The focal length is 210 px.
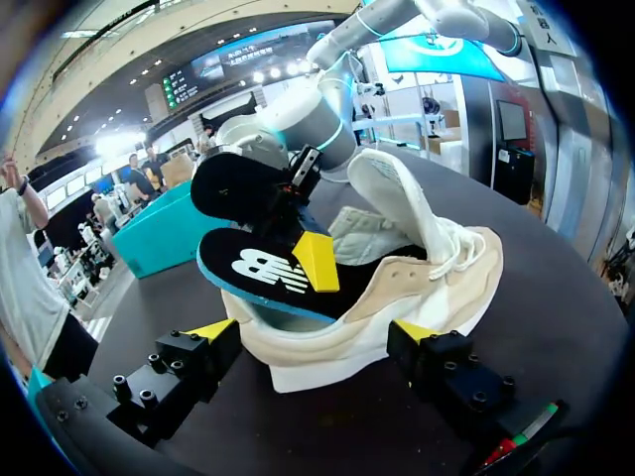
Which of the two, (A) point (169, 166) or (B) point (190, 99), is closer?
(A) point (169, 166)

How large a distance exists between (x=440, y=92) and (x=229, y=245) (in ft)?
12.26

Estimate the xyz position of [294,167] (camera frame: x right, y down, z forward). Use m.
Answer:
(-0.018, -0.066, 0.175)

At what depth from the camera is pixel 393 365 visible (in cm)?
15.9

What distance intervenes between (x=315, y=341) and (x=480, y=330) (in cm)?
17.3

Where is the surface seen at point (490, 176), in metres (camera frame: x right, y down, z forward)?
(1.697, -0.651, 1.424)

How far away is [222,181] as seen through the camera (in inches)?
6.52

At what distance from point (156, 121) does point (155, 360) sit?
7803mm

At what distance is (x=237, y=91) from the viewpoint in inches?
190.50

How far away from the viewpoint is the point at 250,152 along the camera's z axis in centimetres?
23.1

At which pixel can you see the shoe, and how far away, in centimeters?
(397,298), 12.1 centimeters

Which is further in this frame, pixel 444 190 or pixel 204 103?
pixel 204 103

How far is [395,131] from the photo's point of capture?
3.92 metres

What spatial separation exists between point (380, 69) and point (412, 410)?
536.2cm

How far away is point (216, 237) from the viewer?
0.387 ft

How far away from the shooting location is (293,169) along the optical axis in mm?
176

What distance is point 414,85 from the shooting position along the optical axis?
267.9 centimetres

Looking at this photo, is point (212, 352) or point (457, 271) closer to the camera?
point (212, 352)
